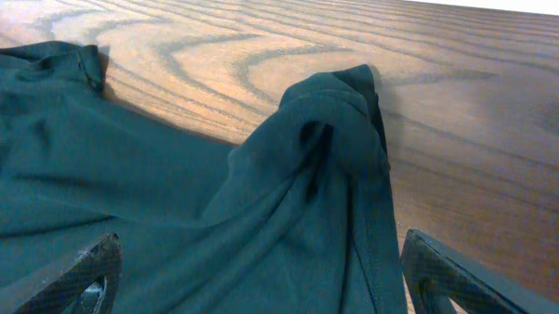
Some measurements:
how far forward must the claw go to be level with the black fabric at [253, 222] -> 0.107 m
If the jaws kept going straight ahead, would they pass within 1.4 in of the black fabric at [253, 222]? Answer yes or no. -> no
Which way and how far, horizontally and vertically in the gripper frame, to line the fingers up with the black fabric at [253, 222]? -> left: 0.005 m and down: 0.073 m
